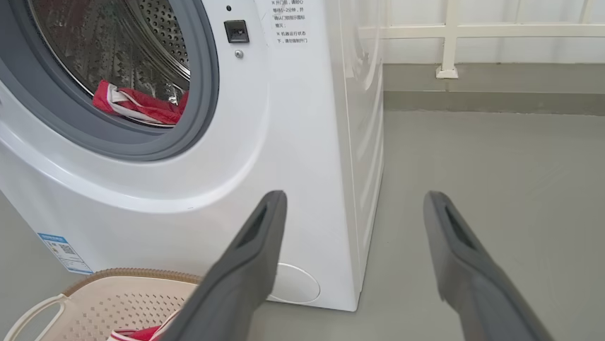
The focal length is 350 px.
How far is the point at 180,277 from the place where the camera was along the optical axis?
513 mm

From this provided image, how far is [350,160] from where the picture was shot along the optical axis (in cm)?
41.2

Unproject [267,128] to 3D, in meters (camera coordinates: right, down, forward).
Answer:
(-0.036, -0.044, 0.369)

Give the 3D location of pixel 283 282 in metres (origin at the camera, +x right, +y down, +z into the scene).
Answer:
(-0.026, 0.162, 0.525)

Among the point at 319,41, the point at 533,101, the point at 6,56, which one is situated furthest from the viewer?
the point at 533,101

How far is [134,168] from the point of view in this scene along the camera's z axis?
49.8 cm

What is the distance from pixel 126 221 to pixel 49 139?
0.15 m

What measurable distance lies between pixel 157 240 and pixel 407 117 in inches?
29.86

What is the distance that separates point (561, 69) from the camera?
1.00 meters

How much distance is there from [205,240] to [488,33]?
0.97 metres

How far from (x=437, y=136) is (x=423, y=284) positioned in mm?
478

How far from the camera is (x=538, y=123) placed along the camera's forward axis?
35.31 inches

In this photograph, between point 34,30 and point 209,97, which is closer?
point 209,97

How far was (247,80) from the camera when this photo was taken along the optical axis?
1.184ft

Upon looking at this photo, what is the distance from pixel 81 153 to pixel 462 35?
992 millimetres

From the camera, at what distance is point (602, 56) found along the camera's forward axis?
0.98 m

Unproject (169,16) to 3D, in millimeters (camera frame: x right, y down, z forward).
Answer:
(-259, -300, 687)

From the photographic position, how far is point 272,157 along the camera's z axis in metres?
0.39

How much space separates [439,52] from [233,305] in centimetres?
118.2

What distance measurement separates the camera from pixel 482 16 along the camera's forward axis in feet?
3.22

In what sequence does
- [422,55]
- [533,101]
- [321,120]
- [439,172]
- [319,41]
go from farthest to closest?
[422,55] → [533,101] → [439,172] → [321,120] → [319,41]

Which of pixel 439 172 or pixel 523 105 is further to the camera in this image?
pixel 523 105
